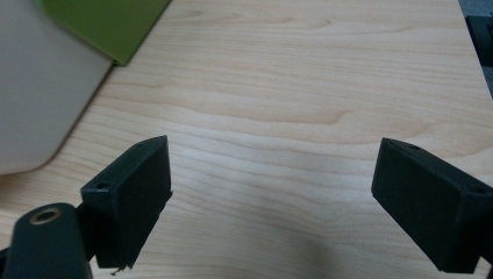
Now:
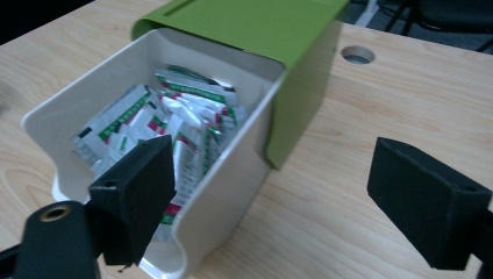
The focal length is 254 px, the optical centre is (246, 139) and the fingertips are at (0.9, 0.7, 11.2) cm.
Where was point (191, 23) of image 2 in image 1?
out of view
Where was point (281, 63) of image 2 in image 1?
out of view
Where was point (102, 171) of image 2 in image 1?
out of view
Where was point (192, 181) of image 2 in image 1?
out of view
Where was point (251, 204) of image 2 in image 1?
[89, 108]
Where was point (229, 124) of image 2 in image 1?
out of view
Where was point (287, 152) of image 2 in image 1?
[136, 46]
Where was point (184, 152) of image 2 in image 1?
out of view
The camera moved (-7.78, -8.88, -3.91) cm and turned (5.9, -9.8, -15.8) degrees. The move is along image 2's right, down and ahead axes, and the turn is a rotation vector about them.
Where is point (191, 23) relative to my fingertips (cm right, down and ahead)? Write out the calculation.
Match in image 1: out of view, so can't triangulate
Depth ≈ 19.8 cm
Right of the camera = (x - centre x) * depth / focal length = (191 - 246) * 19.8 / 254 = -4.3 cm
Down from the camera = (y - centre y) * depth / focal length = (23 - 139) * 19.8 / 254 = -9.0 cm
Offset = (right, down, depth) - fingertips = (-4.3, -9.0, 19.8) - (0.9, 0.7, 11.2) = (-5.2, -9.7, 8.6) cm
Between the fingers? no
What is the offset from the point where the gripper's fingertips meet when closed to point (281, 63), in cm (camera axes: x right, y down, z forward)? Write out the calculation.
Match in image 1: out of view, so can't triangulate
Depth ≈ 16.3 cm
Right of the camera = (x - centre x) * depth / focal length = (281 - 246) * 16.3 / 254 = 2.2 cm
Down from the camera = (y - centre y) * depth / focal length = (63 - 139) * 16.3 / 254 = -4.9 cm
Offset = (right, down, depth) - fingertips = (2.2, -4.9, 16.3) - (0.9, 0.7, 11.2) = (1.3, -5.6, 5.1) cm
Between the fingers? no
